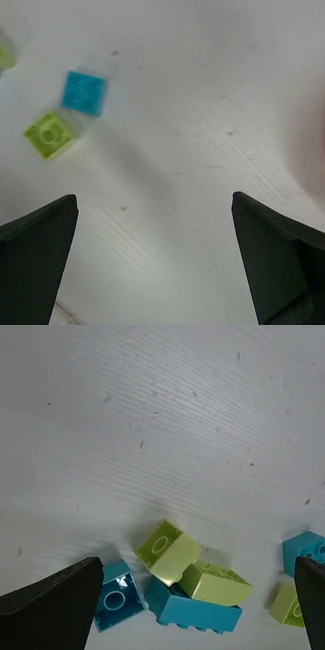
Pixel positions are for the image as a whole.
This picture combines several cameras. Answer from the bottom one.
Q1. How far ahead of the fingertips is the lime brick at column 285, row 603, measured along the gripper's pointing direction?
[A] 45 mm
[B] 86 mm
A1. [A] 45 mm

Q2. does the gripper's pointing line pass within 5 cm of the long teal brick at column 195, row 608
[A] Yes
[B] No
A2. [B] No

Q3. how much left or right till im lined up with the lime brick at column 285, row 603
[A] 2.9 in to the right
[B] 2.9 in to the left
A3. [A] 2.9 in to the right

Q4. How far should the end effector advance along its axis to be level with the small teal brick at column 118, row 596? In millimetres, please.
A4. 14 mm.

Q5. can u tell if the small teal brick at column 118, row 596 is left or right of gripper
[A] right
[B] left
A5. [B] left

